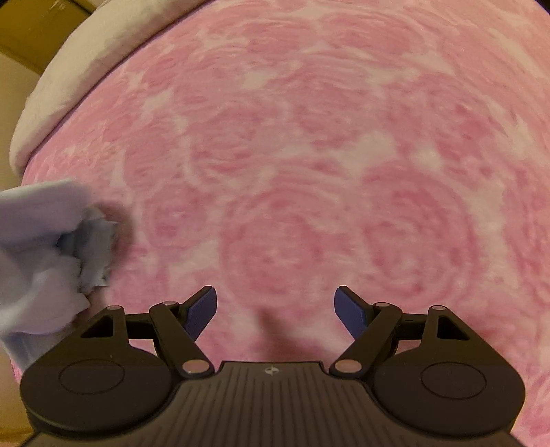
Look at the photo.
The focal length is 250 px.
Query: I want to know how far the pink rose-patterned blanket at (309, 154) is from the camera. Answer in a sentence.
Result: The camera is separated from the pink rose-patterned blanket at (309, 154) by 21.8cm.
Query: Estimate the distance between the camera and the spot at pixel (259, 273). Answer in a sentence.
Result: The spot at pixel (259, 273) appears at a camera distance of 20.9cm.
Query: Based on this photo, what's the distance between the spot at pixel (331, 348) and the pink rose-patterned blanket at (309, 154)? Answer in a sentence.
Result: Going straight from the spot at pixel (331, 348) to the pink rose-patterned blanket at (309, 154) covers 16.0cm.
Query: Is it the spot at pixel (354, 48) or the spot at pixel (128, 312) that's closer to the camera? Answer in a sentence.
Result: Looking at the spot at pixel (354, 48) and the spot at pixel (128, 312), what sits nearer the lens is the spot at pixel (354, 48).
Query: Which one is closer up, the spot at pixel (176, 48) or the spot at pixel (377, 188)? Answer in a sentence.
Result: Of the two, the spot at pixel (176, 48) and the spot at pixel (377, 188), the one nearest the camera is the spot at pixel (377, 188).
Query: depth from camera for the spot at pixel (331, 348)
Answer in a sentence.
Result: The z-distance from the camera to the spot at pixel (331, 348) is 17.0cm.
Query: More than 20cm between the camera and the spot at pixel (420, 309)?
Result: no
